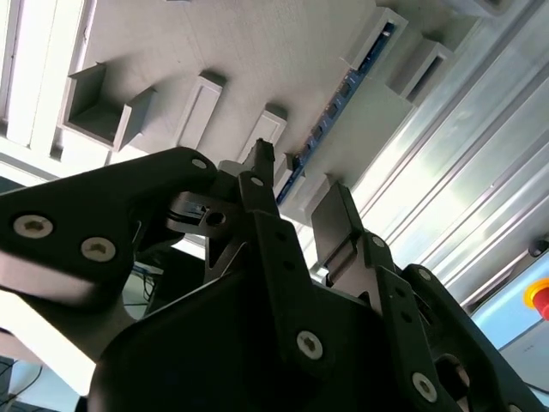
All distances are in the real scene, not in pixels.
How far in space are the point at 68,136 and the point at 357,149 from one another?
217mm

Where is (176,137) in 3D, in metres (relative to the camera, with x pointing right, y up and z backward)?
(-0.067, 0.045, -0.233)

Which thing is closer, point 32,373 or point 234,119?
point 234,119

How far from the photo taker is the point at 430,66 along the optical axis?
20.0 cm

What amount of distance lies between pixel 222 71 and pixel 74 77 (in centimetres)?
8.7

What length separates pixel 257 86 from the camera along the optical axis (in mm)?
225

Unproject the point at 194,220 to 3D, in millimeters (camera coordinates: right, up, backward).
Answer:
(-25, -5, -110)

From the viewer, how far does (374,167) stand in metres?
0.263

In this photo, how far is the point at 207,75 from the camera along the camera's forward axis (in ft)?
0.728

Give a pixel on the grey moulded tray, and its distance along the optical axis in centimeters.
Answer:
(214, 43), 21.2 centimeters

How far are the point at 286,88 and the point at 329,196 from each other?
0.333ft

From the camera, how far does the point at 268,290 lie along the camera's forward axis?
0.074m

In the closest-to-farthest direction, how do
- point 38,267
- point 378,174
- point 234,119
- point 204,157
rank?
point 38,267 → point 204,157 → point 234,119 → point 378,174

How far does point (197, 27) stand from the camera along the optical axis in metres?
0.207

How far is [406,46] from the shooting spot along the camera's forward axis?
212 mm

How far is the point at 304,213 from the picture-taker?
0.912 ft

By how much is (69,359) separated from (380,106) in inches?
8.83

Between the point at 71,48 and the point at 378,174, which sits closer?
the point at 71,48
